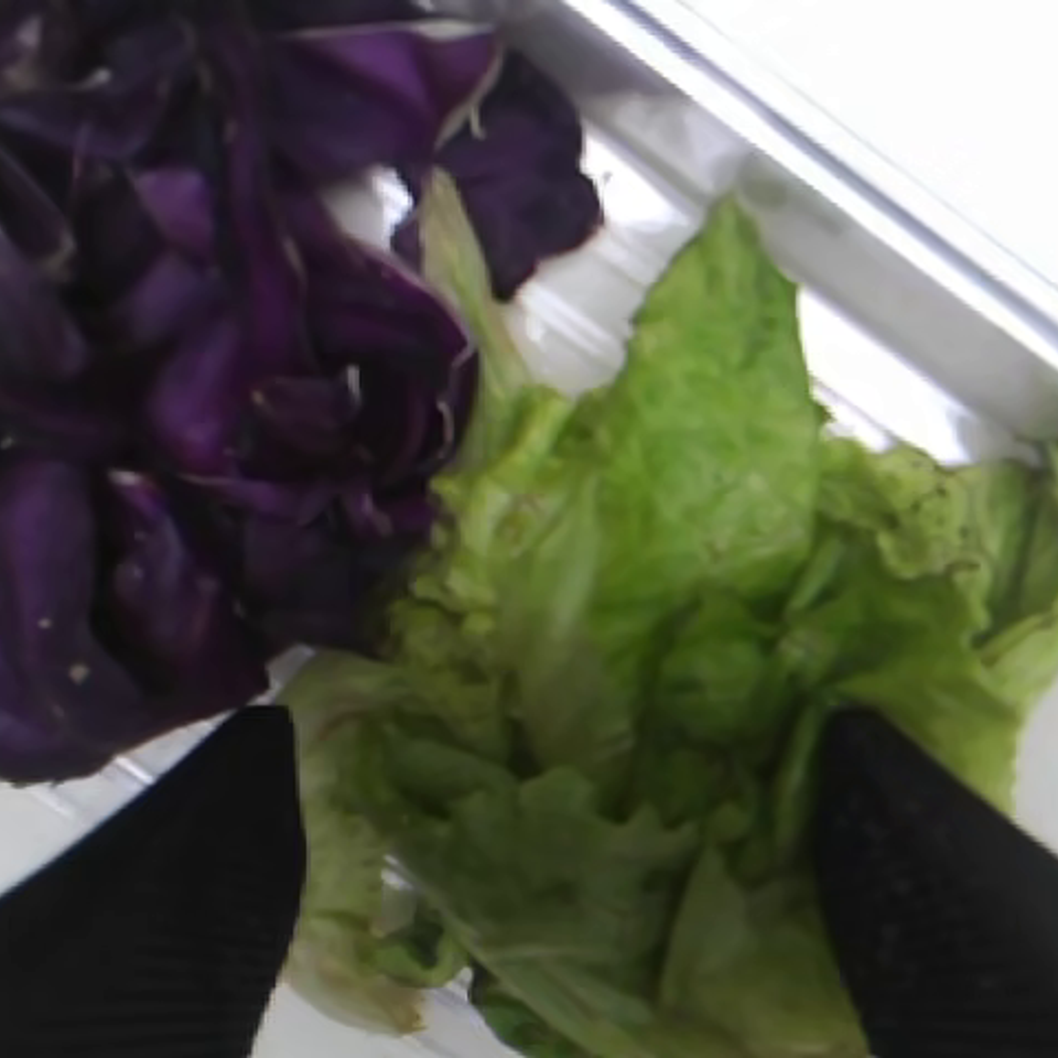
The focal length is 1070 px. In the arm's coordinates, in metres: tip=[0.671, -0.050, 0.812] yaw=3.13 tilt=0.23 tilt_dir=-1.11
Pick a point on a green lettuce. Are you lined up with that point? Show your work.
Green lettuce: at (668, 574)
Spot straight below the gripper: (561, 793)
Gap right in the picture ≈ 0.011 m
Gap up in the picture ≈ 0.025 m
Picture right, in the arm's axes = (cos(yaw), sin(yaw)) = (cos(3.13), sin(3.13)) = (-1.000, 0.012)
Picture up, in the arm's axes = (-sin(yaw), cos(yaw)) = (-0.012, -1.000)
Move = gap right × picture right + gap up × picture up = 0.011 × (-1.000, 0.012) + 0.025 × (-0.012, -1.000) = (-0.011, -0.025) m
New position = tip + move = (0.671, -0.050) + (-0.011, -0.025) = (0.660, -0.075) m
Distance to move = √((-0.011)² + (-0.025)²) = 0.027 m
Lined up (within 0.02 m)? 0.027 ≥ 0.02, so no
